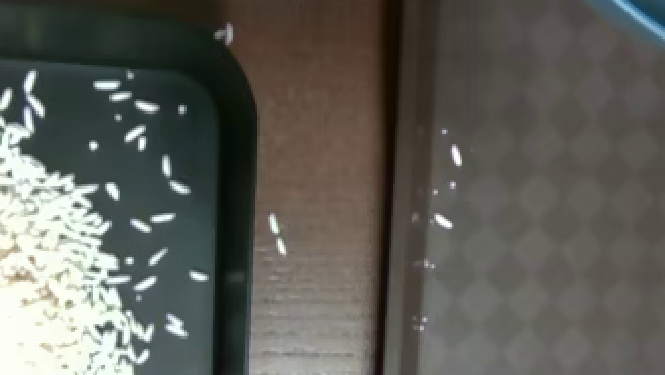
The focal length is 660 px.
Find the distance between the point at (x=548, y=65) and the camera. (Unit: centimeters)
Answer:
21.5 cm
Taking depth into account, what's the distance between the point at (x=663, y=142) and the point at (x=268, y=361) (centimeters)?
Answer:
15.5 cm
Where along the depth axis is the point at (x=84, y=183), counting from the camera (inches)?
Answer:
7.8 in
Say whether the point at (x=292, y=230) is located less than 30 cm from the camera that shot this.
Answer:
yes
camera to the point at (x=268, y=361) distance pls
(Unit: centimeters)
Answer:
21.3 cm
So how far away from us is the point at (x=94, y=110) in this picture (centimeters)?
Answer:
19.7 cm
